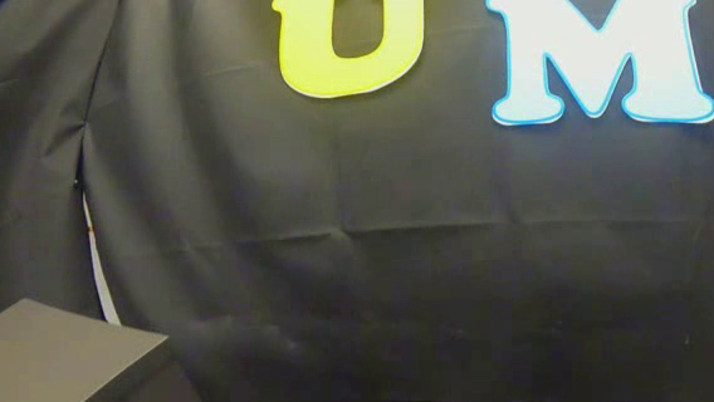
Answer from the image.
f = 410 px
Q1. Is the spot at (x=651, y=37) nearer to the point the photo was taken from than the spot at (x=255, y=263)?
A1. yes

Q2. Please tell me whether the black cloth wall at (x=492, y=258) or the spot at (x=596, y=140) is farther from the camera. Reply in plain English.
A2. The farther one is the black cloth wall at (x=492, y=258).

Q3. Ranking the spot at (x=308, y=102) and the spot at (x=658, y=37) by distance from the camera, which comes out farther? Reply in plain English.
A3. The spot at (x=308, y=102) is the more distant one.

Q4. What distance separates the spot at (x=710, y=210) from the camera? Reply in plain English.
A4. The spot at (x=710, y=210) sits about 463mm away.

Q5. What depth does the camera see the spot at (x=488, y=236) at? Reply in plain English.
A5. About 633mm.

